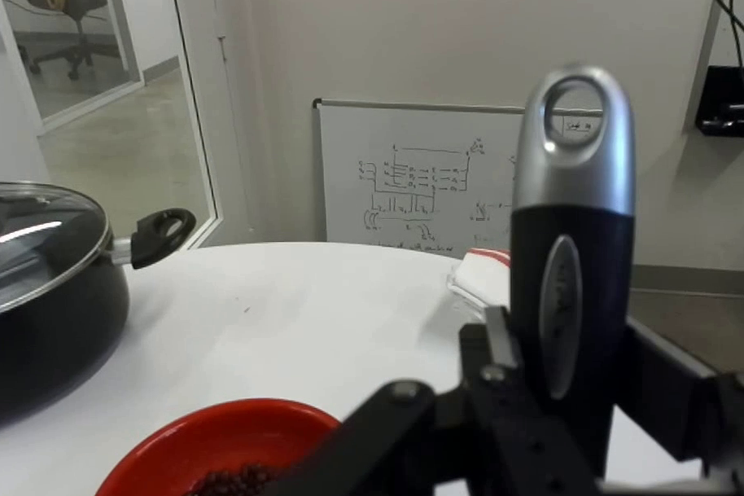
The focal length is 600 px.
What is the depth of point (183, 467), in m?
0.408
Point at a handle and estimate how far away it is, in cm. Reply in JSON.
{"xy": [575, 174], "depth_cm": 13.9}
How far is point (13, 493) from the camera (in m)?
0.428
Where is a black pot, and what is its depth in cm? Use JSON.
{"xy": [25, 252], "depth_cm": 50.4}
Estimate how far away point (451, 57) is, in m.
1.743
